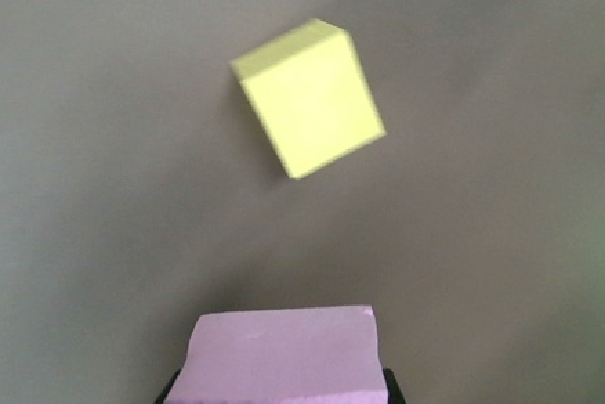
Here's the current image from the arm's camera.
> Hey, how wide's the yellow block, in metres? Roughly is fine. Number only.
0.06
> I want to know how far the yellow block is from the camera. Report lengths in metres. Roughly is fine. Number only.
0.28
